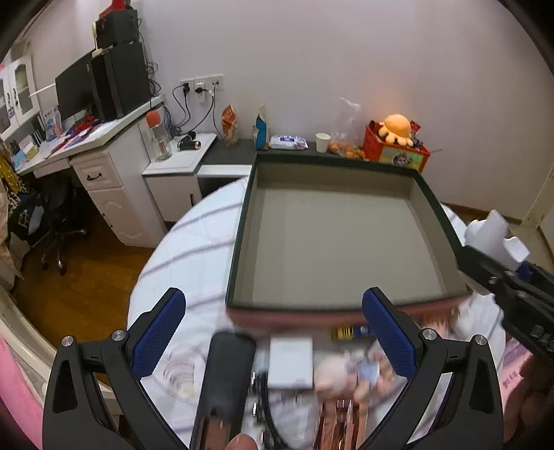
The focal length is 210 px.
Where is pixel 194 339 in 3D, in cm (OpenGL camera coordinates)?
(-7.9, -11.5, -18.8)

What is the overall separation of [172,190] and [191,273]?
0.870m

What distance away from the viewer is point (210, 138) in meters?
1.081

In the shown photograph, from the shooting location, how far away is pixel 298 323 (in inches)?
7.26

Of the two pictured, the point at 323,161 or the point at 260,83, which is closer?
the point at 323,161

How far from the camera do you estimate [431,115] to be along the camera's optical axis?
0.850 metres

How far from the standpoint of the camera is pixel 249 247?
260mm

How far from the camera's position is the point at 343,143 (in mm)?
1015

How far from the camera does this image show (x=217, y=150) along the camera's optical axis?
1.053 metres

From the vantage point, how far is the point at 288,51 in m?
0.757

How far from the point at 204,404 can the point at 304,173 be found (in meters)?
0.333

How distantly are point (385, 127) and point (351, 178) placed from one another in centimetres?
81.7

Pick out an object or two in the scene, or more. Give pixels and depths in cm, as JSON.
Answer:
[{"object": "white desk", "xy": [104, 172], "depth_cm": 70.1}, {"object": "white cloth", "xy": [183, 263], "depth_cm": 25.0}, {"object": "orange plush", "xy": [396, 129], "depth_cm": 82.3}, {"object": "white flat box", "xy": [291, 363], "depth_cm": 16.1}, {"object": "paper cup", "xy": [323, 142], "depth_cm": 100.0}]

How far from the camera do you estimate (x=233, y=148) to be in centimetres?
105.9

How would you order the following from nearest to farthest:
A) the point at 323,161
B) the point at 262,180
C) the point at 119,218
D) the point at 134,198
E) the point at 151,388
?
the point at 151,388 → the point at 323,161 → the point at 262,180 → the point at 134,198 → the point at 119,218

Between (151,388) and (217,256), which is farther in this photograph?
(217,256)

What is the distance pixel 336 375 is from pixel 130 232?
1.238 m

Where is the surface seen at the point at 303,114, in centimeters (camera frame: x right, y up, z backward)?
(16.5, 59.8, -100.7)
